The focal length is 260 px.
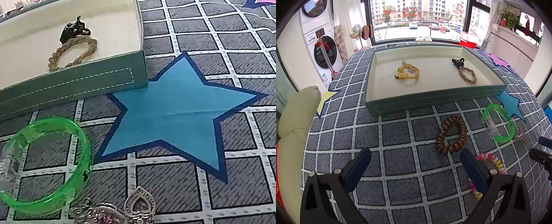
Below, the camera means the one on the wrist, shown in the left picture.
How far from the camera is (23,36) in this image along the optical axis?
0.345 m

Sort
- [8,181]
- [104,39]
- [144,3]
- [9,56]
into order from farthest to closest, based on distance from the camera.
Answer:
[144,3] → [9,56] → [104,39] → [8,181]

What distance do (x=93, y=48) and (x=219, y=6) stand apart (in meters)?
0.165

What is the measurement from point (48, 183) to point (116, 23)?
8.43 inches

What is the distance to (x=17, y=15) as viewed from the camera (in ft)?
1.150

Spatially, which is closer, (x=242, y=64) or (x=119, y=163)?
(x=119, y=163)

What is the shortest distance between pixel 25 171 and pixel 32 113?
0.201ft

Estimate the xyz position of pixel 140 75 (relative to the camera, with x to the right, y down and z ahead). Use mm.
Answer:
(2, -29, 206)

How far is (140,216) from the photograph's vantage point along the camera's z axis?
5.28 inches

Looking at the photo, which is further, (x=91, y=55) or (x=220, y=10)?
(x=220, y=10)

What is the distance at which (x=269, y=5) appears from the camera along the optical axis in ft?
1.012

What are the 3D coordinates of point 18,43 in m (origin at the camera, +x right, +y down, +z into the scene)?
(-0.163, -0.104, 0.331)

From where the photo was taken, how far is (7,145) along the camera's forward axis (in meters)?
0.180

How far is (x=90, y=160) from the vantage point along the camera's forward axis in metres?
0.166

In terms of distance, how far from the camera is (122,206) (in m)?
0.146

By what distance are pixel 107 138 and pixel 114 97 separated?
0.139 feet

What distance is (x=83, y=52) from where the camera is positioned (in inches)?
10.55

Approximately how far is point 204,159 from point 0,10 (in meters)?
2.077

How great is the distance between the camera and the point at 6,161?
6.68 inches

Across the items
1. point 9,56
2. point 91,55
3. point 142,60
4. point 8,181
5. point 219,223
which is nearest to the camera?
point 219,223

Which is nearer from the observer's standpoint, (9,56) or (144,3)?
(9,56)

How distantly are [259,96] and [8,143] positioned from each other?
195mm

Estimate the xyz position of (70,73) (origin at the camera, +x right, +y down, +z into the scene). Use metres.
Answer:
(-0.051, -0.031, 0.197)
